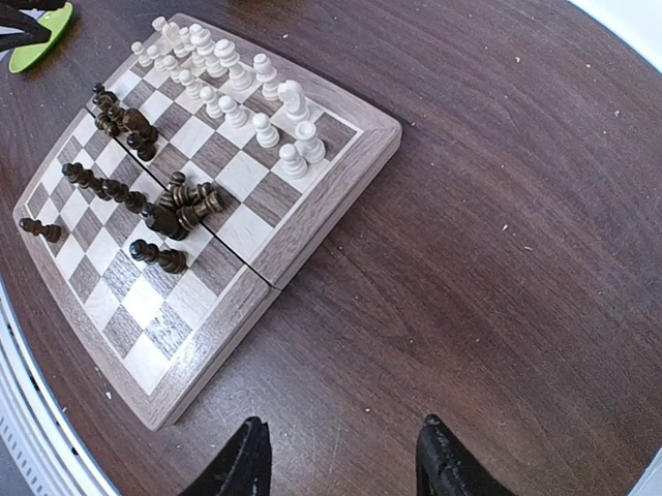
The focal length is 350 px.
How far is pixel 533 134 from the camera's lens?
250 mm

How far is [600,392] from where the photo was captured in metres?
0.20

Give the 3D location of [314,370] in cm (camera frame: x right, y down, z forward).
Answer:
(-1.4, 8.4, 22.8)

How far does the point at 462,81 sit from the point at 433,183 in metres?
0.10

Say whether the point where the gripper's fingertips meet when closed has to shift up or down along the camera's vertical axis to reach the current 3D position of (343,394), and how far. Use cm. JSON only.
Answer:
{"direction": "down", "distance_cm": 4.5}

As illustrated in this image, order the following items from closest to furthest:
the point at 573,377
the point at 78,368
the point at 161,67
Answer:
the point at 573,377
the point at 78,368
the point at 161,67

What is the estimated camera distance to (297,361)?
230 millimetres

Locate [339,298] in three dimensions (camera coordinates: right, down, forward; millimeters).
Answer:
(2, 36, 237)

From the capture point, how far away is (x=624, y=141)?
0.788 feet

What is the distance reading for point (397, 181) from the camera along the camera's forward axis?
0.25m

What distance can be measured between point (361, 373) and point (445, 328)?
0.06m

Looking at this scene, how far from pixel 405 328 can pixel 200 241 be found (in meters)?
0.15

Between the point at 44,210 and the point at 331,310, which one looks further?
the point at 44,210

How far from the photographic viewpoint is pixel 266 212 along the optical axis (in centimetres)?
23.0

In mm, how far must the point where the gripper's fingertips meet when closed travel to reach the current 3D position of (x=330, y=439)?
146

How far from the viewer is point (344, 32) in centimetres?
29.3

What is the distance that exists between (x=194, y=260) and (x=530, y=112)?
292mm

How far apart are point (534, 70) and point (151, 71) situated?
36.4 centimetres

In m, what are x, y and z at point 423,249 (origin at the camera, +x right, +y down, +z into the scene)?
(0.060, 0.003, 0.239)

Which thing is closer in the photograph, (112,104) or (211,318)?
(211,318)

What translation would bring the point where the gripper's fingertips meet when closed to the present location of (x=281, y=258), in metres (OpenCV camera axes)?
(-0.036, -0.046, 0.129)

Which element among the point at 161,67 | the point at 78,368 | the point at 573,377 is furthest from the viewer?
the point at 161,67

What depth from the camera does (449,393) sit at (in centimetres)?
21.4

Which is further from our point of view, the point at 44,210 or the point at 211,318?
the point at 44,210

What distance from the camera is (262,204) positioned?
23.2 cm

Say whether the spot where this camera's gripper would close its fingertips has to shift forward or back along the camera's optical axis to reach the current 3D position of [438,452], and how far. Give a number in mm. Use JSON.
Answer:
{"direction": "back", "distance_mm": 20}

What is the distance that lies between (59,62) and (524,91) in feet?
1.95
